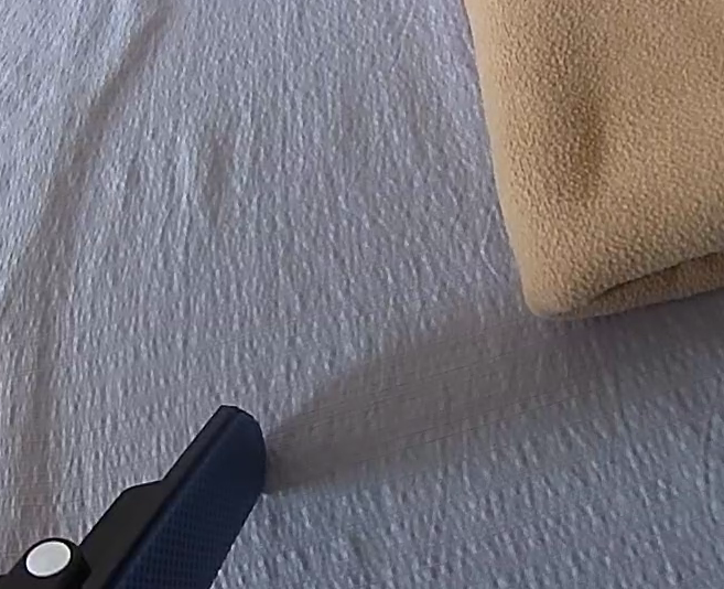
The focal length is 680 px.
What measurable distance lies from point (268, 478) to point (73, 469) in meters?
0.046

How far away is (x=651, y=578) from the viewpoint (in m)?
0.099

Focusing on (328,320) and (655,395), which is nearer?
(655,395)

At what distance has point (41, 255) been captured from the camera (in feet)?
0.542

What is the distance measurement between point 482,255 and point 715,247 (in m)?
0.046

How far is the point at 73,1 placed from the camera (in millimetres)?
225

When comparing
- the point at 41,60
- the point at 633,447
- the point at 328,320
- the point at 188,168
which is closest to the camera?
the point at 633,447

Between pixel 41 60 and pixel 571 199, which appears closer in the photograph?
pixel 571 199

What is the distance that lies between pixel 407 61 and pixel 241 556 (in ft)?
0.401

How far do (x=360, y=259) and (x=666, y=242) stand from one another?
0.201ft

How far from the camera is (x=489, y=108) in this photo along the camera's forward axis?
132 mm

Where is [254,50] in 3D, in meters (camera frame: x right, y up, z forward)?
(-0.033, 0.067, 0.184)

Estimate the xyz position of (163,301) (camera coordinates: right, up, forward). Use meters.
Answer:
(-0.045, -0.002, 0.148)

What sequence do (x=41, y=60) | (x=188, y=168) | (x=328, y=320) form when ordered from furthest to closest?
(x=41, y=60), (x=188, y=168), (x=328, y=320)

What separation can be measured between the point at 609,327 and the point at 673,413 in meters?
0.022

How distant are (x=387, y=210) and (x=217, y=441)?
63mm

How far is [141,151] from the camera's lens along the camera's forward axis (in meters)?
0.173

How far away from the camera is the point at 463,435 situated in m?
0.119

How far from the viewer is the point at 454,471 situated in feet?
0.383

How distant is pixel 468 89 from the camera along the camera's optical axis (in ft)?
0.517

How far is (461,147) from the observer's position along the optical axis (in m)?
0.149

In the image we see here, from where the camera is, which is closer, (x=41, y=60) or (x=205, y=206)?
(x=205, y=206)

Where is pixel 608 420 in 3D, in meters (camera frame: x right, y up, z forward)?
(0.043, -0.023, 0.114)
